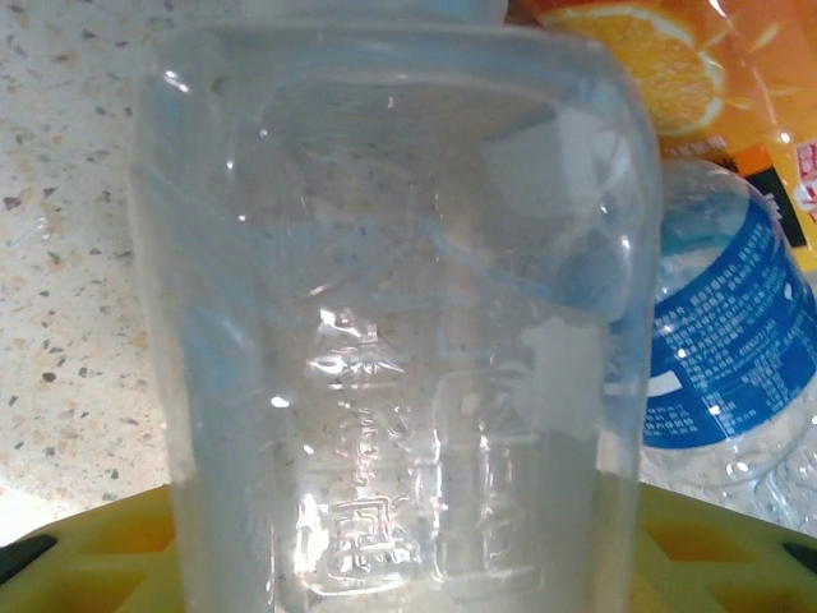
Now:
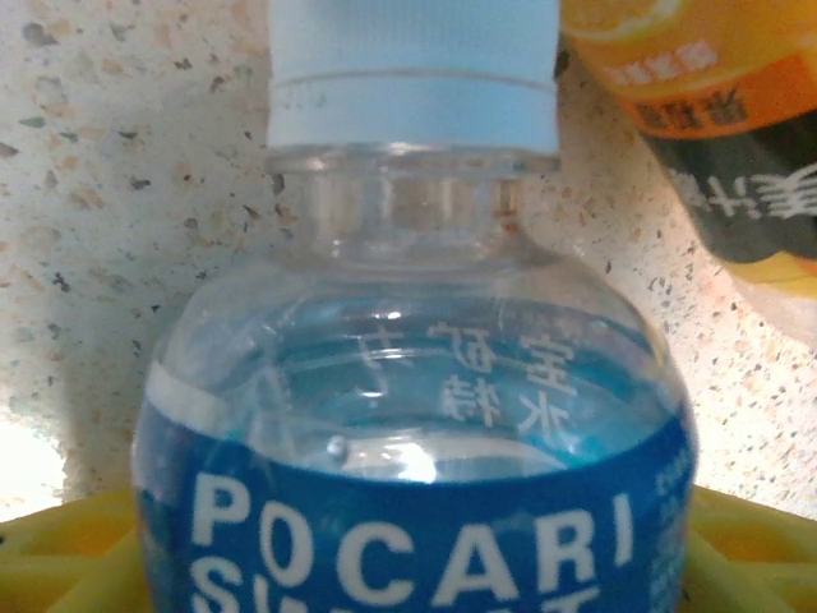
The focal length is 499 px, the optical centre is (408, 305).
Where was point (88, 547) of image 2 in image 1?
on the gripper
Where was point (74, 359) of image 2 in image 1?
[361, 276]
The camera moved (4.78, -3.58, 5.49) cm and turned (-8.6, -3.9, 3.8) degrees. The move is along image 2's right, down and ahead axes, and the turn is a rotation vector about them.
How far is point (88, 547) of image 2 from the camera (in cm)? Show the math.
Same point in image 1: it moves with the camera, so can't triangulate
Depth by eye: about 7.0 cm
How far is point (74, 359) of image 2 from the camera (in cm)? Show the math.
Same point in image 1: (361, 276)
Lens distortion: small
With the camera's turn undone = (361, 276) rotated by (8.6, 3.9, -3.8) degrees = (390, 202)
Disparity in x = 390 - 74 = 316 px
Pixels from centre = 390 - 408 = -18 px
Depth = (focal length * move right - pixels from centre * move ahead) / disparity = (499 * 4.78 - (-18) * 5.49) / 316 = (2385.22 - (-98.82)) / 316 = 2484.04 / 316 = 7.9 cm
